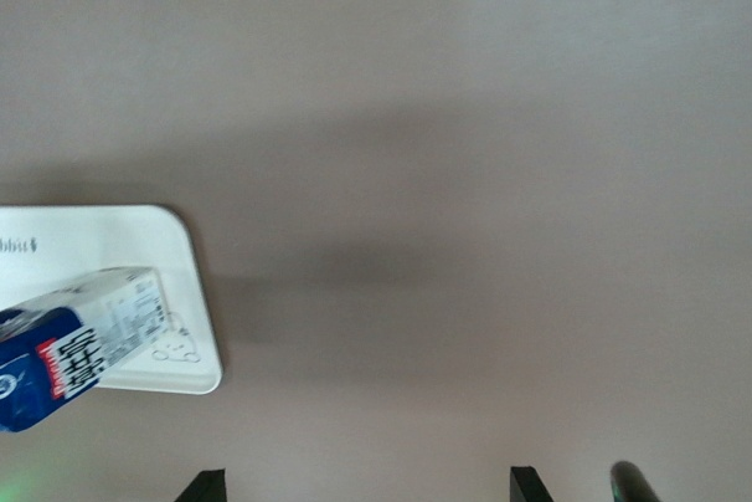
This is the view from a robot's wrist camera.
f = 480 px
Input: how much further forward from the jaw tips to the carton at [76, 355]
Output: 24.0 cm
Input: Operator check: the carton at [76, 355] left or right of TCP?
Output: left
